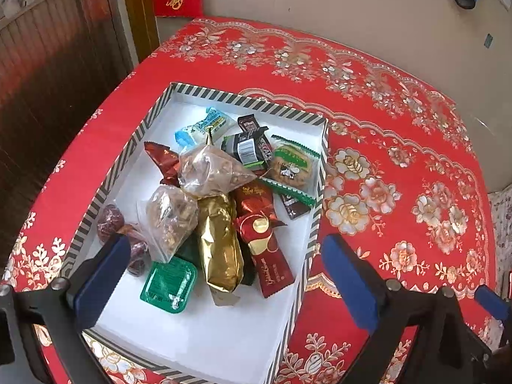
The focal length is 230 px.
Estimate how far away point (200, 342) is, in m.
0.171
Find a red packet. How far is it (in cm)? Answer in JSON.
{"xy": [262, 232], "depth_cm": 20.2}
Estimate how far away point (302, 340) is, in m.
0.172
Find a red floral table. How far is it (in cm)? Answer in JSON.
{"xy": [396, 173], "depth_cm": 28.0}
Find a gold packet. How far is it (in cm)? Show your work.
Location: (221, 244)
Edges: (198, 247), (238, 242)
Apparent size = √((238 - 198)² + (247 - 242)²) = 40 px
Physical size ≈ 3.6 cm
Distance = focal length · physical size / apparent size = 230 · 3.6 / 40 = 20.7 cm
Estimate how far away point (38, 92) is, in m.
0.372
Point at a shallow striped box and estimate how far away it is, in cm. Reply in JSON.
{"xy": [150, 121], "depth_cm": 28.5}
